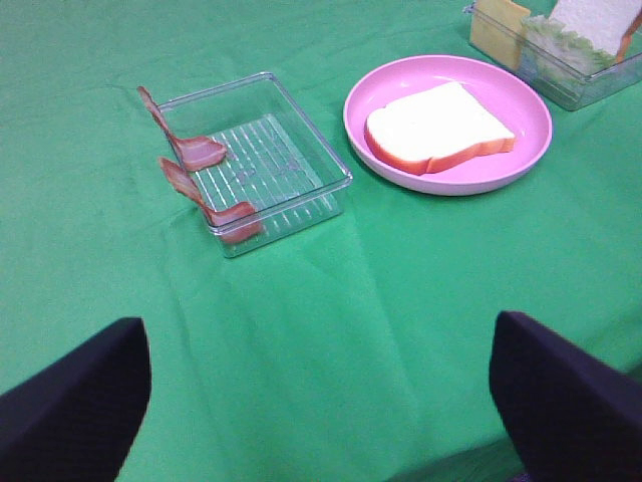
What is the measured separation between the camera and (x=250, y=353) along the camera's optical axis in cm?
38.2

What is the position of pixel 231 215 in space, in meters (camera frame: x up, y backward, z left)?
(0.003, -0.467, 0.083)

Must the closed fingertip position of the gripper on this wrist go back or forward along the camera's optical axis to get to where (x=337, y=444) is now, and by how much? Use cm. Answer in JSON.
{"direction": "forward", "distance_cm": 21.7}

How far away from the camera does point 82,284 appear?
428mm

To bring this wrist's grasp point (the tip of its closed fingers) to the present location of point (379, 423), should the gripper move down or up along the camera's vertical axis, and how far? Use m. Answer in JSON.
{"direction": "down", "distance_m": 0.110}

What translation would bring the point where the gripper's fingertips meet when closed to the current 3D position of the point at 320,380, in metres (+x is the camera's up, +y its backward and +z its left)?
(-0.087, -0.246, -0.001)

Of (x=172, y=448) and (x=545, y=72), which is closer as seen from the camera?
(x=172, y=448)

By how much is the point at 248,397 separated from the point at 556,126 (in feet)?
1.40

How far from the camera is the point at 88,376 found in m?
0.09

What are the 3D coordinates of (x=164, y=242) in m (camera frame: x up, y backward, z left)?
(-0.022, -0.455, 0.142)

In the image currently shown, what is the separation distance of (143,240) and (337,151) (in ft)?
0.71

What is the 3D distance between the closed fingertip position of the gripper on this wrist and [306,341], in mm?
274

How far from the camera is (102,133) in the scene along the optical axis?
0.56 m

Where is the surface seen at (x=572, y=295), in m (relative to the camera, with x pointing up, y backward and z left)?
(-0.063, -0.408, -0.207)

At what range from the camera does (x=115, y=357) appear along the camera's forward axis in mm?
101

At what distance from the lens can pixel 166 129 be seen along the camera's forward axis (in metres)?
0.48

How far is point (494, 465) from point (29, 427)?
355 mm

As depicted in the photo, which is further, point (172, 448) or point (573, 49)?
point (573, 49)

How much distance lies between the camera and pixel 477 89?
1.864 feet

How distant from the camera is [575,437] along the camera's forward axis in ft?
0.29

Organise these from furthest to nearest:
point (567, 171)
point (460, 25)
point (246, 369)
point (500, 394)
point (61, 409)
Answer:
point (460, 25)
point (567, 171)
point (246, 369)
point (500, 394)
point (61, 409)

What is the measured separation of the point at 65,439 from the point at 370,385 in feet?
1.00

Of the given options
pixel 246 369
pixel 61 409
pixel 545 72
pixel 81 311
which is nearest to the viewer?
pixel 61 409

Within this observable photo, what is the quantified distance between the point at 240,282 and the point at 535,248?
0.854ft

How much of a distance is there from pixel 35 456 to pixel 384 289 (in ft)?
1.17

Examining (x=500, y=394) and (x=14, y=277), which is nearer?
(x=500, y=394)

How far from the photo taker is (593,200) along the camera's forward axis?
1.556 feet
